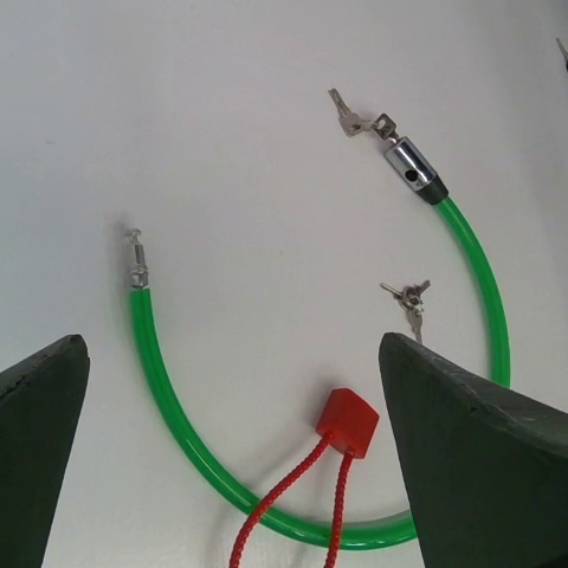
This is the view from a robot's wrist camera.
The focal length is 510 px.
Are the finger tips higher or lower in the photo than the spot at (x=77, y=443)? Higher
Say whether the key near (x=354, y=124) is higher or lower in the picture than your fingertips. Higher
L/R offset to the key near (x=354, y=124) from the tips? Right 9.1 centimeters
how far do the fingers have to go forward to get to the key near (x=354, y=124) 26.3 centimeters
